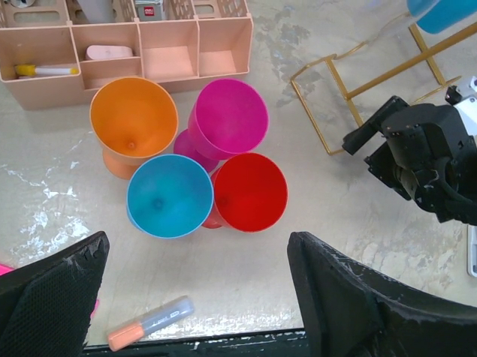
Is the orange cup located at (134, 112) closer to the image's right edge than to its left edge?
no
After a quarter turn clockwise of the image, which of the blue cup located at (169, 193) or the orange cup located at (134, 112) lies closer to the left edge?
the blue cup
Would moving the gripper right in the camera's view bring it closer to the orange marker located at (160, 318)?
no
